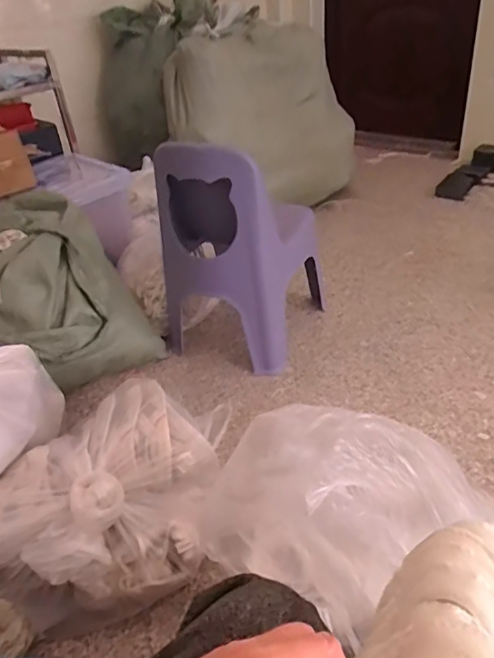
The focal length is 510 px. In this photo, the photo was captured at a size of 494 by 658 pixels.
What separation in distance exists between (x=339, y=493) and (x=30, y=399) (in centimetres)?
62.1

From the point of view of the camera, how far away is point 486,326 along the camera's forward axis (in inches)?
55.82

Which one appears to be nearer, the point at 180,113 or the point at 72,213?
the point at 72,213

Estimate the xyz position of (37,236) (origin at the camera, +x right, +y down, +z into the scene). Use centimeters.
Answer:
(-50.9, -22.6, 125.1)

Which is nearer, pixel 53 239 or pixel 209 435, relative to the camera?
pixel 209 435

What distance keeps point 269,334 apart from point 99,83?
4.416 ft

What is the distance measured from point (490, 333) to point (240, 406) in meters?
0.708

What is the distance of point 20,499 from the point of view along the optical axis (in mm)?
810

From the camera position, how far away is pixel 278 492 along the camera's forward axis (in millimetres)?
608

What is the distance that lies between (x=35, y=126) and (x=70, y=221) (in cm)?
63.2

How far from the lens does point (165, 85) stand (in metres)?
1.628

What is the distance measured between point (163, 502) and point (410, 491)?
1.460ft

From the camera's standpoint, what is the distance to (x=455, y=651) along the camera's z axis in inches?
12.17

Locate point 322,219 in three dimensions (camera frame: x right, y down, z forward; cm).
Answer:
(29.0, -42.1, 197.1)

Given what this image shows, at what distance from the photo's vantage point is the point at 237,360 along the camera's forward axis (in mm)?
1395

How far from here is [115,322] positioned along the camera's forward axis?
50.46 inches

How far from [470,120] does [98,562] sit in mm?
2355

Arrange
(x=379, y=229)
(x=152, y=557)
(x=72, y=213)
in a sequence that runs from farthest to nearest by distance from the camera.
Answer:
(x=379, y=229)
(x=72, y=213)
(x=152, y=557)

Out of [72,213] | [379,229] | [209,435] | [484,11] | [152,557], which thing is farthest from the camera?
[484,11]

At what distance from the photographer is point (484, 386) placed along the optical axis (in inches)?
48.11

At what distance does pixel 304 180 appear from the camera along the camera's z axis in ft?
6.495

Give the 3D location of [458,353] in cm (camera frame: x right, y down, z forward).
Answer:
(54.2, 6.2, 132.0)

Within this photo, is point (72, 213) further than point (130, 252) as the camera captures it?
No
